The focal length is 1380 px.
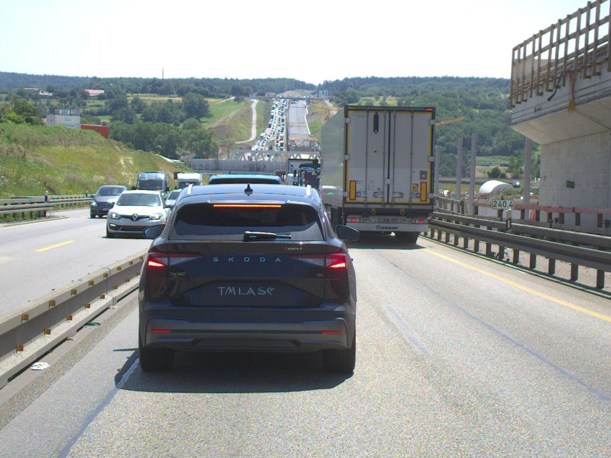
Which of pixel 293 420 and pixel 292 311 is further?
pixel 292 311

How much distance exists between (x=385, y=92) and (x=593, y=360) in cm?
2651

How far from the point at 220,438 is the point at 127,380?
9.21 ft

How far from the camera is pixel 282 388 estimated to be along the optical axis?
1082 cm

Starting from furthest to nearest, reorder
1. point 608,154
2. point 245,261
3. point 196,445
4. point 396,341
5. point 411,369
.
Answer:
point 608,154 → point 396,341 → point 411,369 → point 245,261 → point 196,445

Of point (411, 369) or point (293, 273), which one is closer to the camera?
point (293, 273)

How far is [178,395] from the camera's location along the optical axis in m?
10.5

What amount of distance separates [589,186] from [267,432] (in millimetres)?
35134

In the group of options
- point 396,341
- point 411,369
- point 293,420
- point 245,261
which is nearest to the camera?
point 293,420

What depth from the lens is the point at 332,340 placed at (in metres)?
10.2

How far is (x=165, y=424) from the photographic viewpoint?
9.08 metres

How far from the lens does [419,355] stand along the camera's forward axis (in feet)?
43.6

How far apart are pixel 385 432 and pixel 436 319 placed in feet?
27.0

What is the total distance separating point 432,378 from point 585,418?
201cm

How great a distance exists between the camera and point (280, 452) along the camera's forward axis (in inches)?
323

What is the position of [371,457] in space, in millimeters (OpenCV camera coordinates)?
(381, 1325, 8046)

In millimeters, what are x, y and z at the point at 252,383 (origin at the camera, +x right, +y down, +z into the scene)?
(-425, 1240, 11154)

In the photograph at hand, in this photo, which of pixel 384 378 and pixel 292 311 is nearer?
pixel 292 311

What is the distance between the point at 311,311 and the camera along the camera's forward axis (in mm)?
10531

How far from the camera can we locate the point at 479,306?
1918 cm

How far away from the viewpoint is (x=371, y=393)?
1068cm

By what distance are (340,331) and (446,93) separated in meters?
29.1

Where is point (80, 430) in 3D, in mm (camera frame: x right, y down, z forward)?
(-1447, 1292, 8852)
